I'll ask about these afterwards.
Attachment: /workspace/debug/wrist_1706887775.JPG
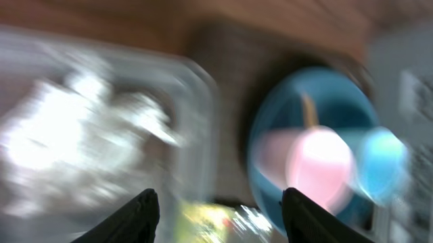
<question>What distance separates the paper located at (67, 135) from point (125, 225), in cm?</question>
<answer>The straight-line distance between the paper located at (67, 135) and point (125, 225) is 18 centimeters.</answer>
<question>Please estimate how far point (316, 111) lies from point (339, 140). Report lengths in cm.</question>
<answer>The distance from point (316, 111) to point (339, 140) is 10 centimeters.</answer>
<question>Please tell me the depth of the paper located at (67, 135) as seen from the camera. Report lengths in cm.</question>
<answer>The paper located at (67, 135) has a depth from the camera of 20 centimeters.</answer>
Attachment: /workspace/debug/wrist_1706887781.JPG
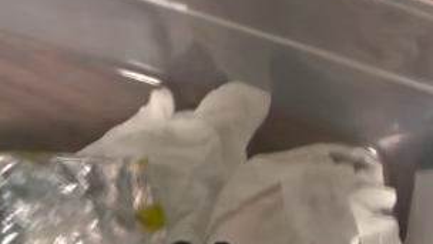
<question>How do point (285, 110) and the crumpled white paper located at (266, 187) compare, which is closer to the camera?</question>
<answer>In this photo, of point (285, 110) and the crumpled white paper located at (266, 187), the one closer to the camera is the crumpled white paper located at (266, 187).</answer>
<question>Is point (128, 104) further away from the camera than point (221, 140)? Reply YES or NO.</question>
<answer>YES</answer>
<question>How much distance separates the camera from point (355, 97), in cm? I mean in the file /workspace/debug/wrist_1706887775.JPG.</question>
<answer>Looking through the camera, point (355, 97) is about 28 centimeters away.</answer>
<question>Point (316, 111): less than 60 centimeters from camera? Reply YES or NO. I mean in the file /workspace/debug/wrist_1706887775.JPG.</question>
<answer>YES</answer>
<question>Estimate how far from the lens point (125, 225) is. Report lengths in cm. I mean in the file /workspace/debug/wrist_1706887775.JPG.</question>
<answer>The z-distance from the camera to point (125, 225) is 6 centimeters.</answer>
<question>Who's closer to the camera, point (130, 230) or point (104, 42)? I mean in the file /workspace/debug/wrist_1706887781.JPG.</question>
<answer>Of point (130, 230) and point (104, 42), the one in front from the camera's view is point (130, 230).</answer>
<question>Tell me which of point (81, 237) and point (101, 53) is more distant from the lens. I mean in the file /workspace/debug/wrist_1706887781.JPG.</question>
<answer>Comparing point (81, 237) with point (101, 53), the object at greater depth is point (101, 53).</answer>
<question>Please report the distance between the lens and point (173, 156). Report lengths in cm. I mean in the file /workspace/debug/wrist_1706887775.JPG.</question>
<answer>Point (173, 156) is at a depth of 24 centimeters.</answer>
